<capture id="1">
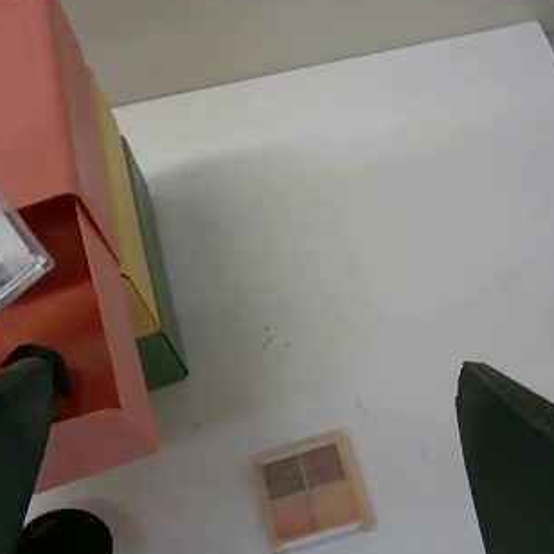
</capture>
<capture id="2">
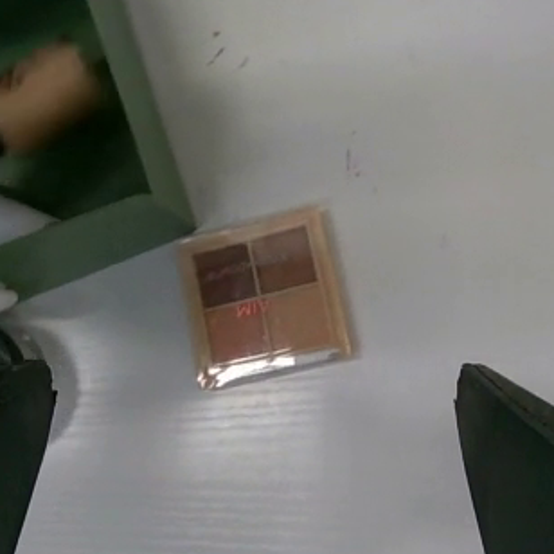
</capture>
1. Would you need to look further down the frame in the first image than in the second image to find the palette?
yes
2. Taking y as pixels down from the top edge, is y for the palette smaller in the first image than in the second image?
no
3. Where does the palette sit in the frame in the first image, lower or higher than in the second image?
lower
